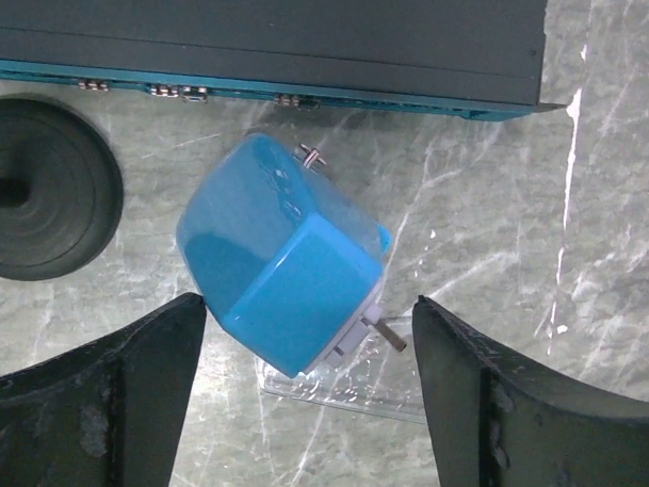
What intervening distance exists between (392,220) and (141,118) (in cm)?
17.6

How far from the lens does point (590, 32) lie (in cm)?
32.0

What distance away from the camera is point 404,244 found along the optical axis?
0.32 m

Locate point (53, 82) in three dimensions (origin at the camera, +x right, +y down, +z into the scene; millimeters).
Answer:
(-165, -98, 279)

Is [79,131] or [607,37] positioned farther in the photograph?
[607,37]

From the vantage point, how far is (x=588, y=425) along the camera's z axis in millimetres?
51

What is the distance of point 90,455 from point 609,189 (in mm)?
368

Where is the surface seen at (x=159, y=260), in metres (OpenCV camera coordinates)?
(-0.108, 0.011, 0.302)

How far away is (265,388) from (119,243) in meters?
0.14

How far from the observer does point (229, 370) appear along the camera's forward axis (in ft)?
1.04

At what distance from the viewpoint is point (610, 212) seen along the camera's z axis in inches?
13.37

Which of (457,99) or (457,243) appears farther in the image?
(457,243)

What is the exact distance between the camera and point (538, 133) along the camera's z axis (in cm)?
32.5

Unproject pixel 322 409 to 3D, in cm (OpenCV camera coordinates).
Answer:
(-0.1, 12.0, 33.0)

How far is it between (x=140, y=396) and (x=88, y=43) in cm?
21.6

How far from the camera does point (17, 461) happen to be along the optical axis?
0.197ft

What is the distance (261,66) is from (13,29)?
0.13m

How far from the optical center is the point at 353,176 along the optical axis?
0.31 m

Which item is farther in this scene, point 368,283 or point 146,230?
point 146,230

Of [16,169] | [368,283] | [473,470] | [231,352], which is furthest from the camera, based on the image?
[231,352]

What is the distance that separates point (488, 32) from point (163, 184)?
21.9cm

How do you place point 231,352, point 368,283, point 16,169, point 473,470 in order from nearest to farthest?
point 473,470 < point 368,283 < point 16,169 < point 231,352

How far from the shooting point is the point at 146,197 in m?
0.30
